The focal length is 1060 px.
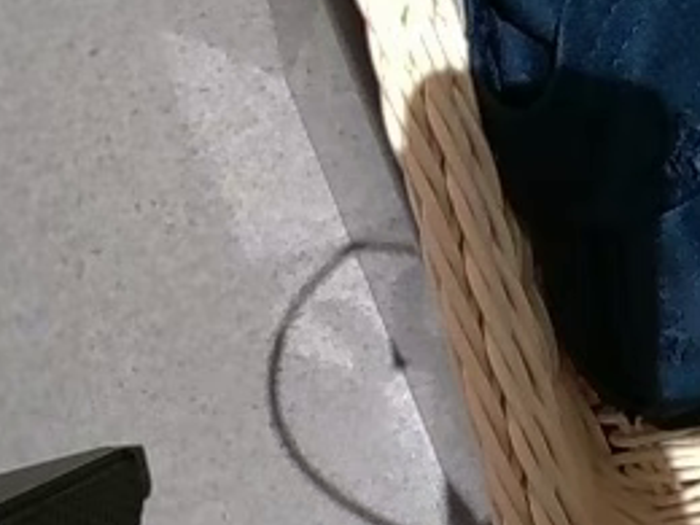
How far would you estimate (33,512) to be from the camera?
90mm

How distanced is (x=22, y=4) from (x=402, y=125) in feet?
1.651

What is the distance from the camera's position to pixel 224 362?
61.9 centimetres

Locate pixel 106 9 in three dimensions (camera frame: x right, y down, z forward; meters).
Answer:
(-0.138, -0.143, 0.642)

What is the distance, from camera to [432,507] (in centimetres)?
59.6

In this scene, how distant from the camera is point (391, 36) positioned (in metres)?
0.204

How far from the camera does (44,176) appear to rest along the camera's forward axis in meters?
0.643

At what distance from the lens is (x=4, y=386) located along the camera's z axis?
640 mm

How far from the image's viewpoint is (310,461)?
608 mm

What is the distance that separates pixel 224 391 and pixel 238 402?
0.010m

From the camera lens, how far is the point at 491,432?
194 millimetres

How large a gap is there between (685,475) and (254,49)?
44.5 centimetres

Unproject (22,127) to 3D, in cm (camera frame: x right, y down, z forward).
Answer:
(-18.8, -7.6, 64.7)

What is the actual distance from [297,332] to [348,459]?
78 millimetres

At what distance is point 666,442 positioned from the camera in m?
0.239

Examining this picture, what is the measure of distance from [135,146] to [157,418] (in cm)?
15.7

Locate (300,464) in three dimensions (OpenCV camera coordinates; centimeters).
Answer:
(-2.8, 11.7, 60.9)
